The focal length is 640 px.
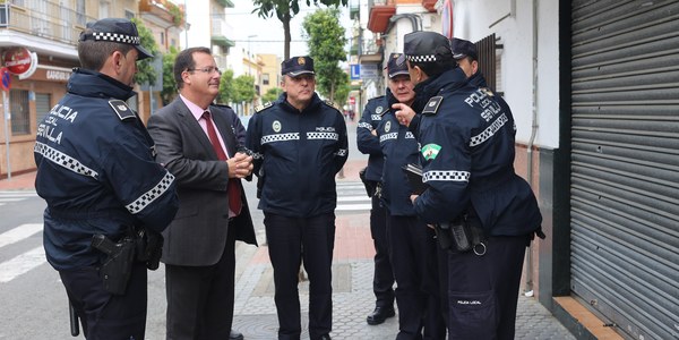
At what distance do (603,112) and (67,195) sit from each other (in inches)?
135

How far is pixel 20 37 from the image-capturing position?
66.2ft

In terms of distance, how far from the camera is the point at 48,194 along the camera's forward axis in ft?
9.68

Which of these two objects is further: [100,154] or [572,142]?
[572,142]

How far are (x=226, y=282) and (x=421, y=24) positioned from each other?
14.5 metres

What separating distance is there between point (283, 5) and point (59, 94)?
70.1 ft

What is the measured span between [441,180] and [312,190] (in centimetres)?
173

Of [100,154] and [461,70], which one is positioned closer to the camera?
[100,154]

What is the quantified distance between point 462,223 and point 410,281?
1402mm

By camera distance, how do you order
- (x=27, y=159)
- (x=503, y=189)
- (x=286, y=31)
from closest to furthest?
(x=503, y=189) < (x=286, y=31) < (x=27, y=159)

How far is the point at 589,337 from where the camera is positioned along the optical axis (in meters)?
4.41

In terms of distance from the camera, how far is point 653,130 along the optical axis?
3750 millimetres

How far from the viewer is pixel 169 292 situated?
4059 mm

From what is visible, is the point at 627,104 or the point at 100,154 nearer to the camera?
the point at 100,154

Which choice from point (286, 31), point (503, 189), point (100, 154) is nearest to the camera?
point (100, 154)

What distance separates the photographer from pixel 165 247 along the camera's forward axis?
13.0ft

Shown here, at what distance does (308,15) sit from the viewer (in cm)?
2539

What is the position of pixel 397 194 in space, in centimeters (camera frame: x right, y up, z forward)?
(42, -17, 458)

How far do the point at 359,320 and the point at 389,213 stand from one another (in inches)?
50.2

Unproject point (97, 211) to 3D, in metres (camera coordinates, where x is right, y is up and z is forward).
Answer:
(-1.11, -0.19, 2.95)

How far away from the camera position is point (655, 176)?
3.75 meters

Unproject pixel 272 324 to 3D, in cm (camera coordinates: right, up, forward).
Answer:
(-58, -132, 550)

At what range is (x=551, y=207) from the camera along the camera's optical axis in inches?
200
